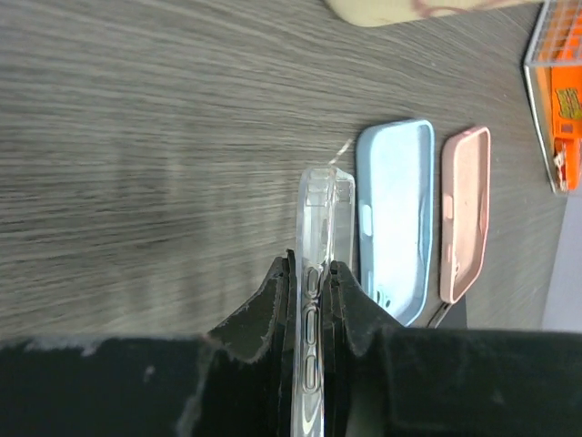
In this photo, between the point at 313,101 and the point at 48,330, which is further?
the point at 313,101

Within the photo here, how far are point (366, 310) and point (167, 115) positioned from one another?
0.102m

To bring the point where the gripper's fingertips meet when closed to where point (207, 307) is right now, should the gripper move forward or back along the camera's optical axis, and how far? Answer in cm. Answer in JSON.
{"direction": "forward", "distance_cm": 2.6}

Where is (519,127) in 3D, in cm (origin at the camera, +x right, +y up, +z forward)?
(25.7, 10.2, 42.1)

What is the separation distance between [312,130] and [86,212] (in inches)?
4.31

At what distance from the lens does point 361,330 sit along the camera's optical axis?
0.080 m

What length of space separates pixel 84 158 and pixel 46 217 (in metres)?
0.021

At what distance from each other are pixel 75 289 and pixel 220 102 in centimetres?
8.6

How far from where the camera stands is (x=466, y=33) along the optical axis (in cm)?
29.4

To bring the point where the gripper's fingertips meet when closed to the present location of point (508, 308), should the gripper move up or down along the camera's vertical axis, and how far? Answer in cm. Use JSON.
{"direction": "down", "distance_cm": 10.9}

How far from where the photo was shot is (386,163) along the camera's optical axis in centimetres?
24.5

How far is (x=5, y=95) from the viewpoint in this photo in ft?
0.373

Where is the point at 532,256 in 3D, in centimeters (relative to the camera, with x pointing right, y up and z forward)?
(37.1, -5.8, 57.4)

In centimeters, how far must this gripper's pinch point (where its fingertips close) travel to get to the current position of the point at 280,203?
5.2

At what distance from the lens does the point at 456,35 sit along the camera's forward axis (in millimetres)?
282

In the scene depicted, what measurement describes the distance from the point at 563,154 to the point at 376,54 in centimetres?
41.5

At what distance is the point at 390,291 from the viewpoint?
27.8 cm

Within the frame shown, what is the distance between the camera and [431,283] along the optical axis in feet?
1.091

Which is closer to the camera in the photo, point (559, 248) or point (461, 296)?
point (461, 296)

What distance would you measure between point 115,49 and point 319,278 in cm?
9.8

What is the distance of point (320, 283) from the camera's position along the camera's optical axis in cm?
11.8

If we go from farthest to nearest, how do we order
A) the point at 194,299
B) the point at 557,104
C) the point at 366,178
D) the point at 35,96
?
the point at 557,104
the point at 366,178
the point at 194,299
the point at 35,96

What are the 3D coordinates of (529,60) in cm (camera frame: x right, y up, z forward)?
(24.4, 16.1, 38.1)

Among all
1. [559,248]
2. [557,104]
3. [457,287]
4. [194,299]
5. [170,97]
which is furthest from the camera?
[559,248]

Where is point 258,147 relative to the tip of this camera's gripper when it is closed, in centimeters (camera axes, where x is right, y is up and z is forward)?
(-2.2, 5.0, 2.8)

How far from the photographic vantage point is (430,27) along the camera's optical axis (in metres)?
0.257

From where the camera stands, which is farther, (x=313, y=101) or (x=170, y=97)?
(x=313, y=101)
